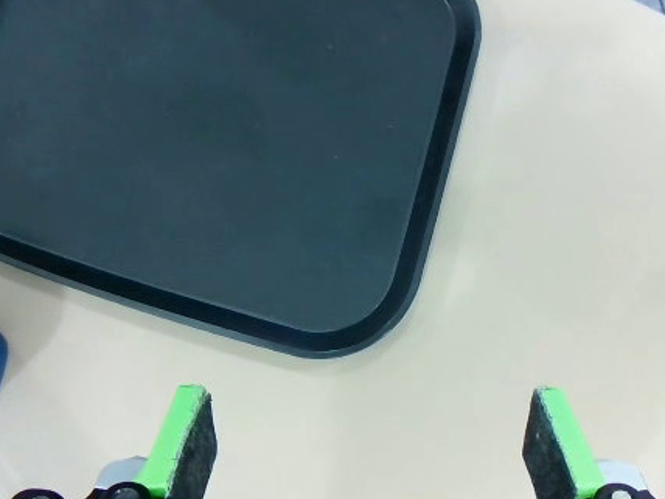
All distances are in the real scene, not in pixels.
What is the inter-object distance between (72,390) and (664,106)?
1.476 ft

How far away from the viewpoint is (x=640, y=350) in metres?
0.338

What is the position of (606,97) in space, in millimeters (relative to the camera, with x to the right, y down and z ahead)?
(186, -104, 341)

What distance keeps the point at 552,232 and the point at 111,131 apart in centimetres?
28.8

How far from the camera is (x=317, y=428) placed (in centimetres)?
33.3

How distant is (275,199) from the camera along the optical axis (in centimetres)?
33.1

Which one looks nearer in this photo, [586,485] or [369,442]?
[586,485]

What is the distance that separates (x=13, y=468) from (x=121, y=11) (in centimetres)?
32.1

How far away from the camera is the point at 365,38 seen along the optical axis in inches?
13.18

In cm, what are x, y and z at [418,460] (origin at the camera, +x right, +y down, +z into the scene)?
(5.3, 13.4, 33.4)

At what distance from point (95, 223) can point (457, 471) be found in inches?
10.89

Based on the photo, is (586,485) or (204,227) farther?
(204,227)

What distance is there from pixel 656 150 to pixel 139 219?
348mm

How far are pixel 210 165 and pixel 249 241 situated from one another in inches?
2.05

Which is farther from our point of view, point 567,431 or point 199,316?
point 199,316

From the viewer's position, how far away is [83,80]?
33.1 centimetres

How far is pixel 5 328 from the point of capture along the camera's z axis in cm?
33.0

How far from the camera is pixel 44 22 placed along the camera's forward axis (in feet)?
1.088

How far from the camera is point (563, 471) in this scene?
0.364ft

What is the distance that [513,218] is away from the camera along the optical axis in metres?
0.338

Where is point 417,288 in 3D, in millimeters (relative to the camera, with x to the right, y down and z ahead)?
(48, 23, 319)
